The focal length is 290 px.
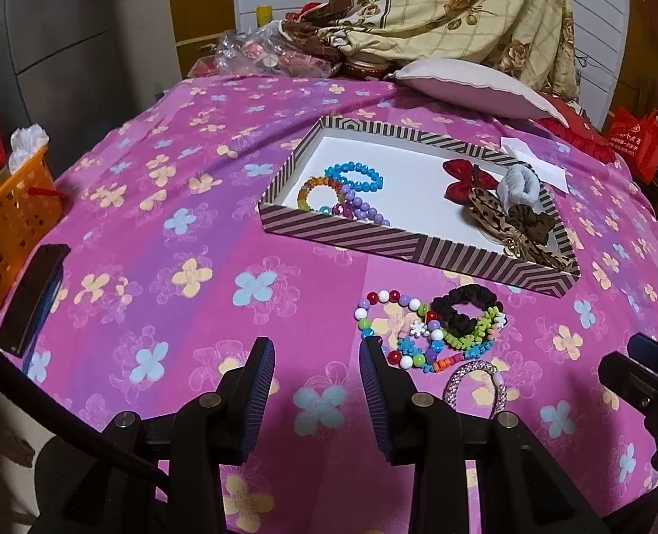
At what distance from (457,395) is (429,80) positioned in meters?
0.556

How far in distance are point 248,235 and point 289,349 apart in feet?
0.424

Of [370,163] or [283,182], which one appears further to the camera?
[370,163]

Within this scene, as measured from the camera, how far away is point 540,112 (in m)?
0.461

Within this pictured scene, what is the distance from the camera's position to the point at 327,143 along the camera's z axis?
40.6cm

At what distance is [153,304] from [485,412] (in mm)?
290

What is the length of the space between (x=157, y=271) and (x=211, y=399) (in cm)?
22.4

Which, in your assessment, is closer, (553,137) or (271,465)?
(271,465)

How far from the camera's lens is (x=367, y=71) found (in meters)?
0.783

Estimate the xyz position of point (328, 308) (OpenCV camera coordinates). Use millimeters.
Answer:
(0, 33, 233)

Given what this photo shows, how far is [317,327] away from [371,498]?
5.26 inches

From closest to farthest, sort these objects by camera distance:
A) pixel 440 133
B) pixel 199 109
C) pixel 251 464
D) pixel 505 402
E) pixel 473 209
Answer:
pixel 251 464, pixel 505 402, pixel 473 209, pixel 440 133, pixel 199 109

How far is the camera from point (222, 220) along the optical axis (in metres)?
0.297

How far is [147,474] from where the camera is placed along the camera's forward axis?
0.045m

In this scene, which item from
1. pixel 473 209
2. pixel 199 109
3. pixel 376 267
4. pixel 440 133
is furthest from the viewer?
pixel 199 109

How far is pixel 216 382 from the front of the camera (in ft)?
0.616

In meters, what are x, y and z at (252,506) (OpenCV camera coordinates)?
(-0.047, 0.152, 0.133)

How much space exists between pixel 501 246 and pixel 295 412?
0.267 meters

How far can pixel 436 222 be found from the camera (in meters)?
0.301

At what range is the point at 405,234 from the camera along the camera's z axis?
239mm

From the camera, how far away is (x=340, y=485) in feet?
0.480

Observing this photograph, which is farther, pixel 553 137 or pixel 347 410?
pixel 553 137

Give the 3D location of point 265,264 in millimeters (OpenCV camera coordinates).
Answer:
(-57, -3, 260)
